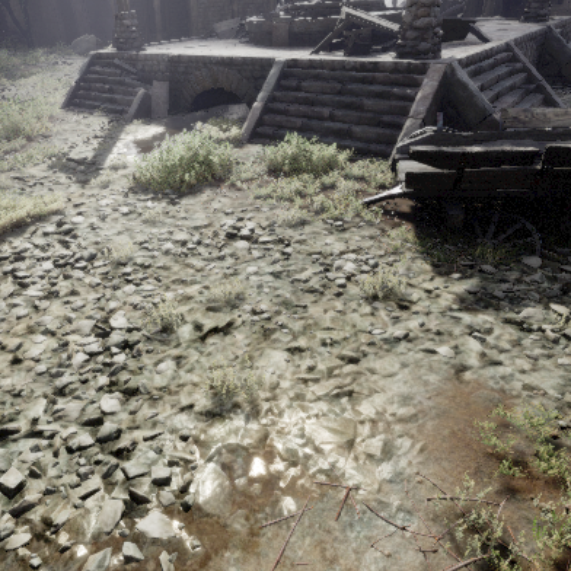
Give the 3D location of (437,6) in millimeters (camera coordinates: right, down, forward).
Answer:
(3017, -5646, 9367)

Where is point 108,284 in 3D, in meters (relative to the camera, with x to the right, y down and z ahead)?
(-2.13, -0.02, 5.38)

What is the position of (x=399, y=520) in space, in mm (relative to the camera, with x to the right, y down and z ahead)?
(687, 1457, 3187)

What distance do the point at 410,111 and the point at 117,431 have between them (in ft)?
26.0

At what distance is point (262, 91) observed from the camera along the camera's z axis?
10.6m

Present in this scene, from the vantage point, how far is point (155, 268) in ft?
18.8

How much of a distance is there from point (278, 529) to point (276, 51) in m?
12.6

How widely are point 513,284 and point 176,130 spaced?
9017 millimetres

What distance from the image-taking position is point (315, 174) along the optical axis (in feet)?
27.8

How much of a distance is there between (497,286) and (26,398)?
489cm

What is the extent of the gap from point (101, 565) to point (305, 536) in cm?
124

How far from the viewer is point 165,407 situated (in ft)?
12.7

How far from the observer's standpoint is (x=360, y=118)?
31.0 feet

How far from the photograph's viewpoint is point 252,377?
3.93m

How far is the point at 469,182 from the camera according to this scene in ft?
20.2

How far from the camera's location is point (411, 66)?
9.18 m

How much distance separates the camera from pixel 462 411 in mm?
3947

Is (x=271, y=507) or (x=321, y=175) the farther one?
(x=321, y=175)

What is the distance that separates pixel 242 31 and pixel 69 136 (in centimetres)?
937

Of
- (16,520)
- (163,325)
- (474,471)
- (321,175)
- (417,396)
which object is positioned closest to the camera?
(16,520)

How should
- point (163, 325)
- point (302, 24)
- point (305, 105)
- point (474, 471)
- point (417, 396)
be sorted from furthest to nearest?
point (302, 24), point (305, 105), point (163, 325), point (417, 396), point (474, 471)

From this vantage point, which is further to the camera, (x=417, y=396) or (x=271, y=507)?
(x=417, y=396)

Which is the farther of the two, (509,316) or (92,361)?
(509,316)
